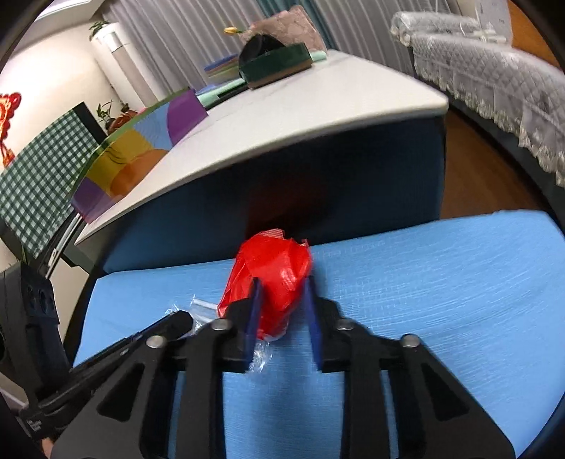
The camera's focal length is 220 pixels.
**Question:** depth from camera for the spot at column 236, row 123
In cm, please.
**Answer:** Approximately 18.7 cm.

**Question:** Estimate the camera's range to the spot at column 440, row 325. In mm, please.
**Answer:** Somewhere near 97 mm.

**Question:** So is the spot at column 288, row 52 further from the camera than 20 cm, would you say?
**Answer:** yes

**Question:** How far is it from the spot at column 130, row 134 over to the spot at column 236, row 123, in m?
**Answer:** I get 0.151 m.

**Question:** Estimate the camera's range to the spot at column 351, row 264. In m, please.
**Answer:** 0.150 m, roughly.

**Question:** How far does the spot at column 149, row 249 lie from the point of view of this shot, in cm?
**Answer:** About 22.9 cm from the camera.

